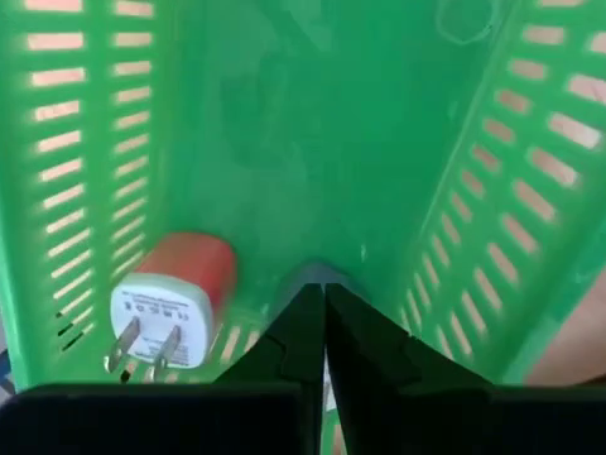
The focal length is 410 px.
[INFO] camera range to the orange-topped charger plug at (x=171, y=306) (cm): 12.3
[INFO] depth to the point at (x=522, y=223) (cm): 9.4
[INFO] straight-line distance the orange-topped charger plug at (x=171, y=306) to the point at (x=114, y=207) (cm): 3.5
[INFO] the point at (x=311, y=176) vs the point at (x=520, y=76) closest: point at (x=520, y=76)
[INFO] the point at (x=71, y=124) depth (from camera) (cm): 9.7
